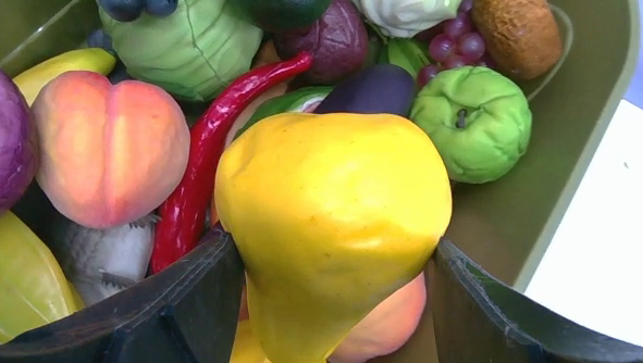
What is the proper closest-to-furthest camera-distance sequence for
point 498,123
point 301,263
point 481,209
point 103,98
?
point 301,263 < point 103,98 < point 498,123 < point 481,209

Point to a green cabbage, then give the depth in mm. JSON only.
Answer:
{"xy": [175, 33], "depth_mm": 249}

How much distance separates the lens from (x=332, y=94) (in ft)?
0.866

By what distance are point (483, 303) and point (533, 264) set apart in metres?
0.143

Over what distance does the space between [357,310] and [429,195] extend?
0.040 meters

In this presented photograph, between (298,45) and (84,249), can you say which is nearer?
(84,249)

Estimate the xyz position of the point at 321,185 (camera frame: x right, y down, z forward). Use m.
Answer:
(0.000, 0.001, 0.120)

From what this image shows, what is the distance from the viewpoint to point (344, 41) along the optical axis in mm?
287

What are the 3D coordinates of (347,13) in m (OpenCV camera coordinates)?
(0.016, -0.102, 0.288)

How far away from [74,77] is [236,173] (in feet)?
0.445

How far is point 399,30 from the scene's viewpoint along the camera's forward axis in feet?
1.002

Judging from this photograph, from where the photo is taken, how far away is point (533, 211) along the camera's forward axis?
23.2 centimetres

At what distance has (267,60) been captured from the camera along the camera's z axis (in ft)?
0.986

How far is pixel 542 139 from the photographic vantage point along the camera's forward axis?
0.885 ft

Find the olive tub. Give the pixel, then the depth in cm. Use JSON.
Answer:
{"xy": [579, 135], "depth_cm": 24.4}

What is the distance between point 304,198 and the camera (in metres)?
0.120

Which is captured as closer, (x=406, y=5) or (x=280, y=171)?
(x=280, y=171)

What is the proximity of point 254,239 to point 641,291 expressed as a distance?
1.520 feet

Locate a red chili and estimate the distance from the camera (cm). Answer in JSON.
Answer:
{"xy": [198, 167], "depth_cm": 27.8}

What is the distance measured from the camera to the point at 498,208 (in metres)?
0.259
